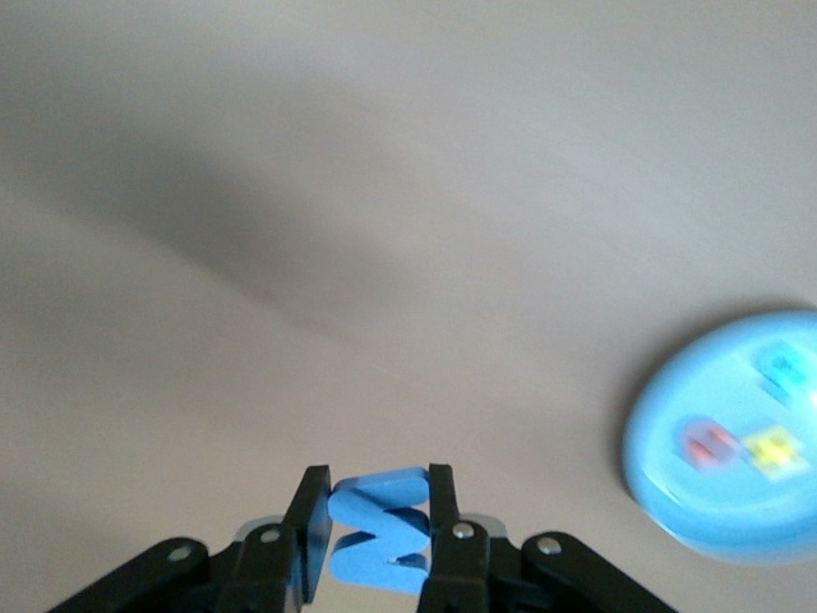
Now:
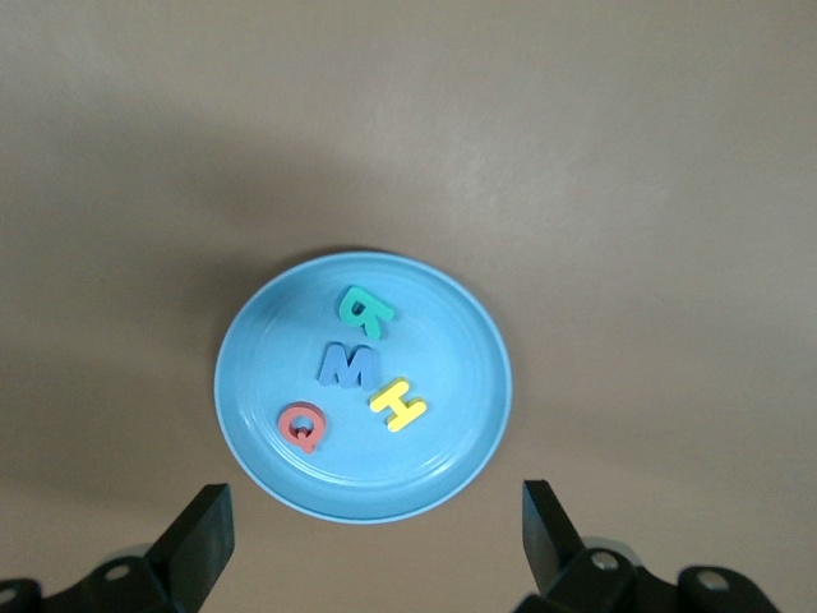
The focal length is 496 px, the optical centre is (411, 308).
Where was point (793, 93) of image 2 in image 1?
out of view
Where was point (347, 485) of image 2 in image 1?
[689, 507]
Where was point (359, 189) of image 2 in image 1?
out of view
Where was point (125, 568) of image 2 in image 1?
on the gripper
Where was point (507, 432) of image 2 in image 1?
out of view
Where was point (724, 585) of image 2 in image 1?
on the gripper
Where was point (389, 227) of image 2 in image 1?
out of view
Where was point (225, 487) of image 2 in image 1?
on the gripper
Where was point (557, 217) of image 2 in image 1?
out of view
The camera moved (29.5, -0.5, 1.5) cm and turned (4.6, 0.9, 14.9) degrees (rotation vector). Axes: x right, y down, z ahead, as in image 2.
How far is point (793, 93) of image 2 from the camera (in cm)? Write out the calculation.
In image 1: out of view, so can't triangulate
Depth by eye ≈ 31.9 cm
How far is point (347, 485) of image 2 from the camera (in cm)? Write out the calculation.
In image 1: (689, 507)
Lens distortion: small
Without the rotation = (689, 507) rotated by (-4.6, -0.9, -14.9) degrees = (735, 472)
Disparity in x = 735 - 347 = 388 px
Pixels from centre = 735 - 411 = 324 px
Depth = (focal length * move right - pixels from centre * move ahead) / disparity = (496 * 29.5 - 324 * 1.5) / 388 = (14632 - 486) / 388 = 14146 / 388 = 36.5 cm
